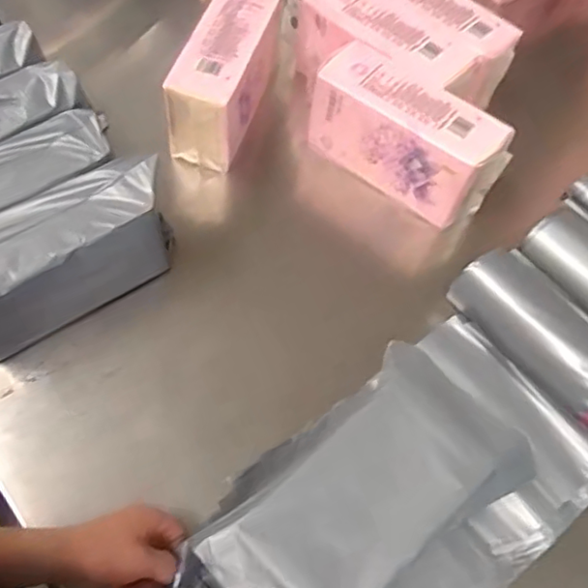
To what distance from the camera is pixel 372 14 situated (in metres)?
0.873

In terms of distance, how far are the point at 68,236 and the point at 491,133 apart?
0.516 metres

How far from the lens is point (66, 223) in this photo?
0.647 m

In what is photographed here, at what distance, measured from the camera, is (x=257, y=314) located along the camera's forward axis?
0.781 meters

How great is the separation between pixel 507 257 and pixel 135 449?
0.493m

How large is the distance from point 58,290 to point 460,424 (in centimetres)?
44.9

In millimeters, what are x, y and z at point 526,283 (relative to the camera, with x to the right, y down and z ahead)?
(275, -12, 753)

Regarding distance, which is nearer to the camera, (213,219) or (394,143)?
(394,143)

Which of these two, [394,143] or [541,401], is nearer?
[541,401]

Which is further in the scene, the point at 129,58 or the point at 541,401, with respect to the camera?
the point at 129,58

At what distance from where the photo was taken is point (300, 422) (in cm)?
70.7

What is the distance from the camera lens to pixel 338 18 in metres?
0.869

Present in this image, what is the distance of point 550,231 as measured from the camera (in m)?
0.781

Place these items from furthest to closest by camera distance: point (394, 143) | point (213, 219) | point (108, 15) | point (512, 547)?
point (108, 15), point (213, 219), point (394, 143), point (512, 547)

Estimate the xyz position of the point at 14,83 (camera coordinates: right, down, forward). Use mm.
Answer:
(-335, -253, 723)

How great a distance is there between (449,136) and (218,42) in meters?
0.325

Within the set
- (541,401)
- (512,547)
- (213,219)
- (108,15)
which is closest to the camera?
(512,547)

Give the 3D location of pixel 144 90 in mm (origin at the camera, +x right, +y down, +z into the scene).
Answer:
(-342, -466, 1395)

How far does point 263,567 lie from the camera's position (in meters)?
0.548

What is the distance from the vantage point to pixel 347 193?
92.5 cm

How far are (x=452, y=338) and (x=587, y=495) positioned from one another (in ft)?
0.710

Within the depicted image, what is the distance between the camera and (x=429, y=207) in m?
0.836

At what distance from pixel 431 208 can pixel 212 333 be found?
1.099ft
